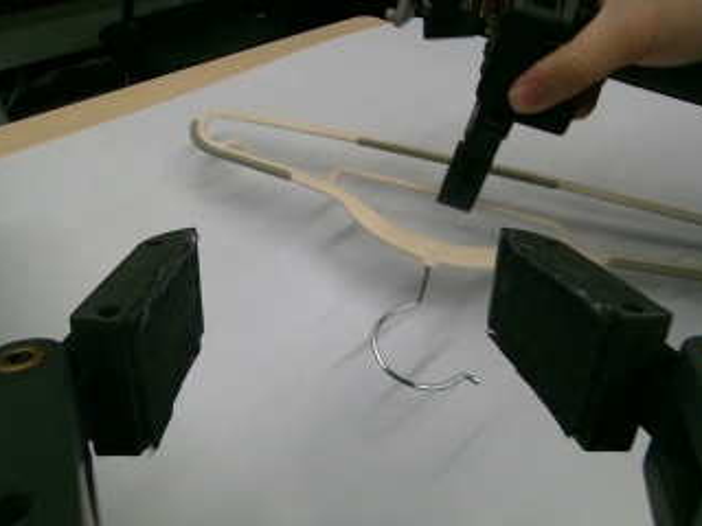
**Question:** Is pixel column 564, row 380 at a shallower depth than pixel column 606, row 42?
a) No b) Yes
**Answer:** b

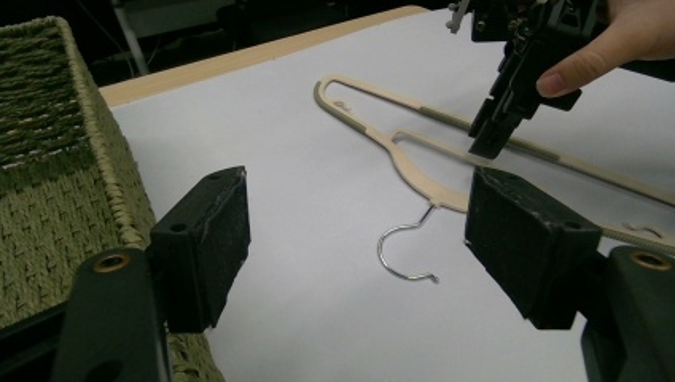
**Question:** Is pixel column 188, row 212 at a shallower depth than pixel column 147, row 207?
a) Yes b) No
**Answer:** a

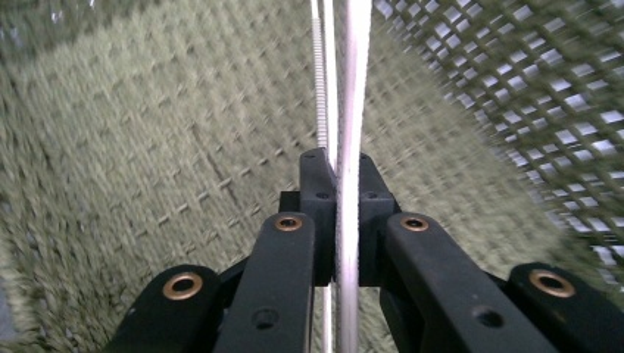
**Question:** Is pixel column 401, row 36 at a shallower depth than pixel column 551, row 83?
a) Yes b) No
**Answer:** b

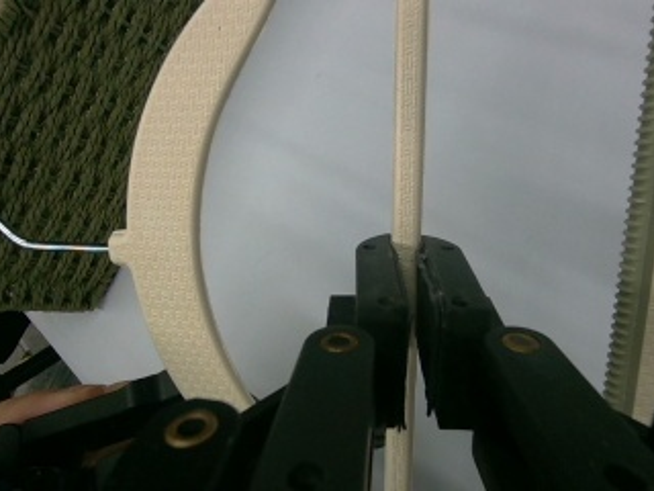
**Question:** Is pixel column 301, row 33 at a shallower depth than the thin inner strut at pixel column 407, row 131?
a) No b) Yes
**Answer:** a

